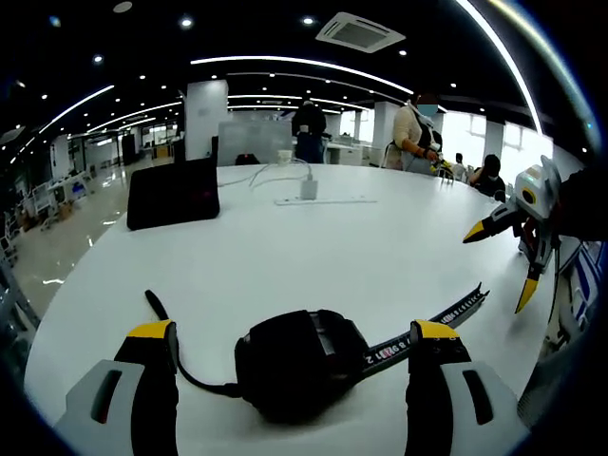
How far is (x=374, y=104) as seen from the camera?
5123mm

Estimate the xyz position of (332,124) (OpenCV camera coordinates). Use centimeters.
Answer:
(99.4, -315.4, 531.3)

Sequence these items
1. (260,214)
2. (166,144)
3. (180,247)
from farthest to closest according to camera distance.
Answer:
(166,144) > (260,214) > (180,247)

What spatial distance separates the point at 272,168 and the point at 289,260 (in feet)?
2.470

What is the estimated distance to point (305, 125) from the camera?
2.469 meters

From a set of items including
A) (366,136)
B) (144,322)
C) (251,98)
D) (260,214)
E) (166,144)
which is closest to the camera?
(144,322)

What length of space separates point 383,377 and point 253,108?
6.321 m

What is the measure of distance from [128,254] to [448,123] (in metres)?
6.639

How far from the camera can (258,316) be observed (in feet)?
0.672

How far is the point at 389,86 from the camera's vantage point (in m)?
4.012

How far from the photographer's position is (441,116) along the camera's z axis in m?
4.089

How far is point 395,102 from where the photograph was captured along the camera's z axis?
4.748 metres

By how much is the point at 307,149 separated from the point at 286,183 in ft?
7.168

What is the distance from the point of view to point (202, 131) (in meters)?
4.112

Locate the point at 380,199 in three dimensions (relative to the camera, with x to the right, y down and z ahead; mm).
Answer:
(263, -102, 604)

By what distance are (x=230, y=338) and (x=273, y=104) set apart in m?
6.210

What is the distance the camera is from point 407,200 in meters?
0.630

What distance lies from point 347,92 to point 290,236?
6.412 m

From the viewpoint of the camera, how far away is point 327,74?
377.4 cm

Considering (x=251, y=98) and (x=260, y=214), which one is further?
(x=251, y=98)

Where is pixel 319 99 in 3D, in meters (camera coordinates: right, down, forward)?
(0.632, -3.932, 5.040)

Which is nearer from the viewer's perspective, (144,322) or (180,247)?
(144,322)

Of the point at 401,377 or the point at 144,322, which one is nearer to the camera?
the point at 401,377
